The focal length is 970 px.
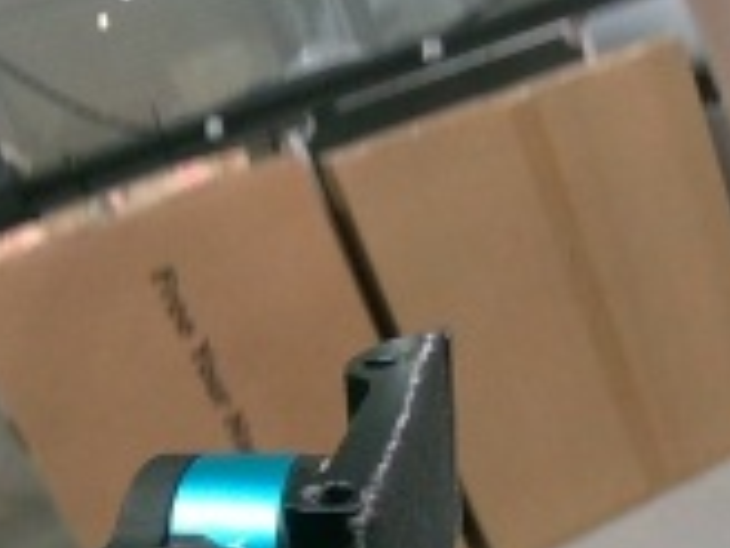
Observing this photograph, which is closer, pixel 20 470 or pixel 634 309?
pixel 634 309

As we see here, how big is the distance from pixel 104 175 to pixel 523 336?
102.5 centimetres

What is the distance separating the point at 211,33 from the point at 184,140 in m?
1.644

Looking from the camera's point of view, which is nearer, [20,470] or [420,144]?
[420,144]

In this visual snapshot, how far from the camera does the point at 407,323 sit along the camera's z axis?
1856mm

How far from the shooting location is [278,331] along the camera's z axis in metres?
1.815

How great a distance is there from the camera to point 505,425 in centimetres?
191.1

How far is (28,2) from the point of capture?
254.3cm

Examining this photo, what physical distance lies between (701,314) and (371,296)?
686 mm

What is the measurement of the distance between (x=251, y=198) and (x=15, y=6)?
1067mm

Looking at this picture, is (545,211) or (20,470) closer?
(545,211)

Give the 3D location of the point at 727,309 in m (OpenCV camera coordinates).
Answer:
(0.765, 0.070, 1.952)

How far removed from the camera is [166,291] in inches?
70.02

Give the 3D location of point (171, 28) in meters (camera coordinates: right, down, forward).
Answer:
(-0.457, -0.599, 2.616)

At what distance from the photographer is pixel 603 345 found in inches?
75.46

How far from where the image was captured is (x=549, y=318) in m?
1.894

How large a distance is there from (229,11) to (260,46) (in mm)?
110

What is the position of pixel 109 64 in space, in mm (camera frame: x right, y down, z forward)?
(-598, -500, 2587)

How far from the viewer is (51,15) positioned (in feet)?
8.384

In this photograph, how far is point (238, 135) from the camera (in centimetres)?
108.5

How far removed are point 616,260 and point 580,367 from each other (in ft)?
0.748
